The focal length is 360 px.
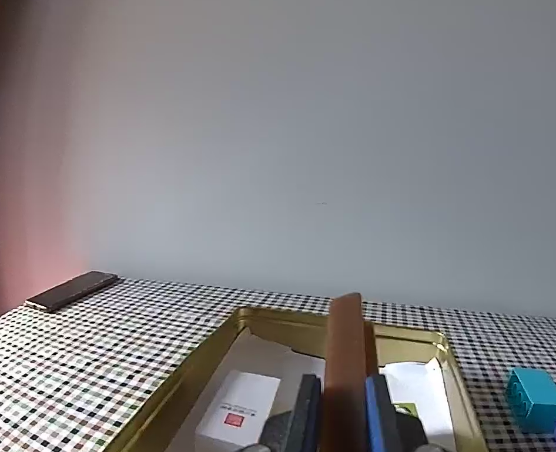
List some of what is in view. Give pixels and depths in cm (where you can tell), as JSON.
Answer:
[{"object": "teal plastic block", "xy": [535, 408], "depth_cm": 19.7}, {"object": "black-and-white checked tablecloth", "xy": [0, 411]}, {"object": "brown wooden comb", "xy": [344, 393], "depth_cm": 11.2}, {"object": "shallow gold metal tray", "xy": [159, 411], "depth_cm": 19.3}, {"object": "red label", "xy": [233, 419], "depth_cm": 19.7}, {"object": "dark phone", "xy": [71, 290], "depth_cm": 48.4}]

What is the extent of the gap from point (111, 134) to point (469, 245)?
617mm

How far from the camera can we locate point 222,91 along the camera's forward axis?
52.9 cm

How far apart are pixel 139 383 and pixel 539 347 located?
0.46 m

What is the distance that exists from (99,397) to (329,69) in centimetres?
49.0

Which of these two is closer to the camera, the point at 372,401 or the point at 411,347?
the point at 372,401

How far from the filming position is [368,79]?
479mm

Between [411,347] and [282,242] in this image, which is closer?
[411,347]

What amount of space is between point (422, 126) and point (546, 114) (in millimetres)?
205

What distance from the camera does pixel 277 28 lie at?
0.50 meters

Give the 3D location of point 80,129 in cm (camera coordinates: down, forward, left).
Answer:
(-19.7, 59.7, 37.8)

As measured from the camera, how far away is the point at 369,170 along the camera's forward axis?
0.49 m

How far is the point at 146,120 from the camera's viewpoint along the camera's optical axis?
56.3 cm

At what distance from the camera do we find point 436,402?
23.9 centimetres

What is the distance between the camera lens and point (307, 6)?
483 millimetres

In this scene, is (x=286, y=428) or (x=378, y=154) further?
(x=378, y=154)

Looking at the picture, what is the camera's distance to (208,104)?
0.54m

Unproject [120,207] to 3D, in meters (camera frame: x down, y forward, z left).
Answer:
(-0.042, 0.593, 0.279)
